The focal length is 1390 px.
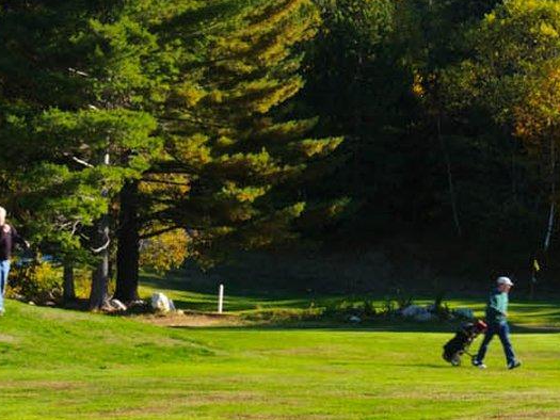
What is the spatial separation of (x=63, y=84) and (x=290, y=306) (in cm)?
1895

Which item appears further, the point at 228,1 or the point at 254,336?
the point at 228,1

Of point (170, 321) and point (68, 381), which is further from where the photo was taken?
point (170, 321)

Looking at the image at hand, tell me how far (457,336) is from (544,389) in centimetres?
579

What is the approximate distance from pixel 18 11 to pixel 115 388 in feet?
90.2

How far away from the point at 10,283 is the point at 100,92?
859 centimetres

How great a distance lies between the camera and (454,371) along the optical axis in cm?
2890

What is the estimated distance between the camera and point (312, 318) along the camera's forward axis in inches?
2048

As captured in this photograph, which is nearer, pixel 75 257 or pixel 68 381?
pixel 68 381

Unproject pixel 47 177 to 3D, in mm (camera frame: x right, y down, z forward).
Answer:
(-7358, -1008, 45640)

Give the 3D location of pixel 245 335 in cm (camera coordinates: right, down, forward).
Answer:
(-99, 369, 4114)

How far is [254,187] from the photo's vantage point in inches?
2175

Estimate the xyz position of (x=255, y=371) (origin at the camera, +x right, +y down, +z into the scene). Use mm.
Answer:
(-495, 3306, 28524)

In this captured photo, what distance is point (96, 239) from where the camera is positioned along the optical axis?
51711 millimetres

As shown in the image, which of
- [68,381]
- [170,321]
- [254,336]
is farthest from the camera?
[170,321]

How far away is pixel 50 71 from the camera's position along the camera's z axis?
156 feet

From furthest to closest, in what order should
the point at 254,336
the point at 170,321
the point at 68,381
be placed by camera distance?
1. the point at 170,321
2. the point at 254,336
3. the point at 68,381

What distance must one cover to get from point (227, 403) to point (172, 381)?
3.95 m

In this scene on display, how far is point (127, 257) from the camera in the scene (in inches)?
2160

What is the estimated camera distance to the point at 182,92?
169 ft

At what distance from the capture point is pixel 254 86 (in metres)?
55.3

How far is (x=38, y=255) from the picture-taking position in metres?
51.7

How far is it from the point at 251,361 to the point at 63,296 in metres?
21.6
